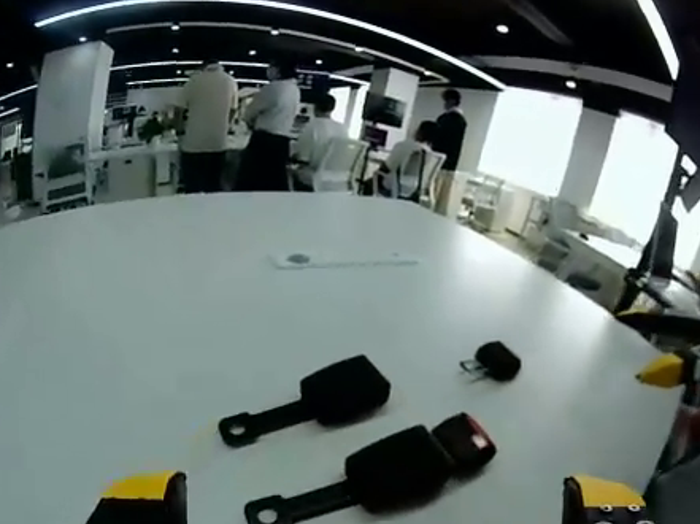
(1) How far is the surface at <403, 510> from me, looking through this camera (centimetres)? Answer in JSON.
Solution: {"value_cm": 19.5}
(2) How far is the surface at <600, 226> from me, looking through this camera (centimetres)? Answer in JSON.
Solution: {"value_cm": 342.4}
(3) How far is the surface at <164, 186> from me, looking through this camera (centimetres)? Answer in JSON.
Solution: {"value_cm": 279.2}
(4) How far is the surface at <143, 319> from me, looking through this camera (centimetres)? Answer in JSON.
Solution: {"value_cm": 36.0}
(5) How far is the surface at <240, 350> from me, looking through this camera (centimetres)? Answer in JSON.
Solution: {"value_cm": 34.3}
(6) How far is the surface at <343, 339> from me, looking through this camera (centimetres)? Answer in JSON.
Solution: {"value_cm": 39.3}
